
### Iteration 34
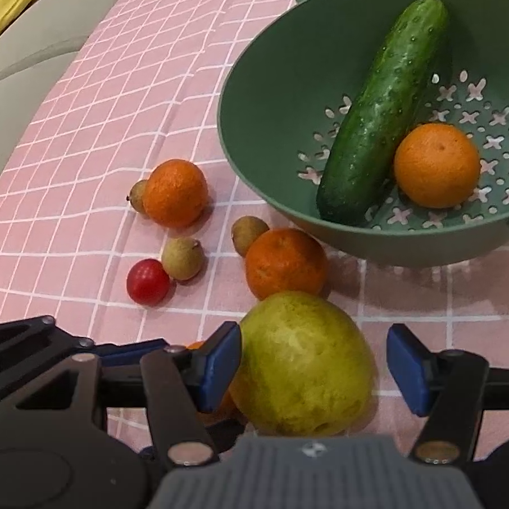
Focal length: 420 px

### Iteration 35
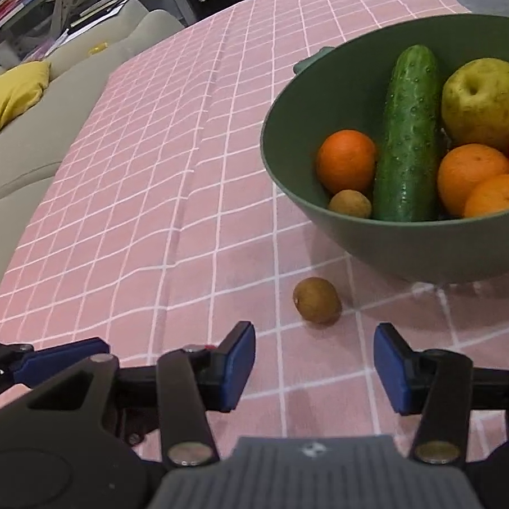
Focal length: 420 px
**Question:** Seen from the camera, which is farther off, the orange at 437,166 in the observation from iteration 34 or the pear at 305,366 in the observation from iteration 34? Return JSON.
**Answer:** {"result": "orange"}

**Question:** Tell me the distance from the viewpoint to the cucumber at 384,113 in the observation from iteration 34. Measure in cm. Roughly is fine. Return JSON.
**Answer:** {"result_cm": 22}

